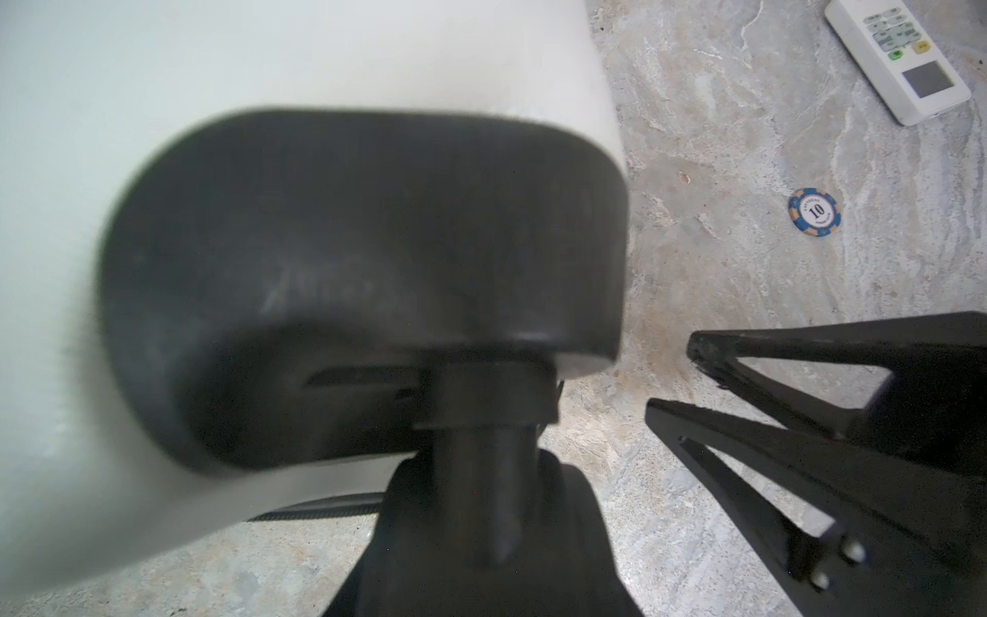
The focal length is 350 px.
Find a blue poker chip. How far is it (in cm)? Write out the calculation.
Position in the image: (815, 212)
Edges: (789, 200), (839, 225)
Apparent span = √((839 - 789)² + (225 - 200)²) = 56 px
Real span ≈ 4.4 cm
Distance = focal length · real span / apparent span = 350 · 4.4 / 56 = 27.5 cm
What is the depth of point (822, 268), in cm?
27.7
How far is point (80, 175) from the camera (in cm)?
4.1
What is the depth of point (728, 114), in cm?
30.7
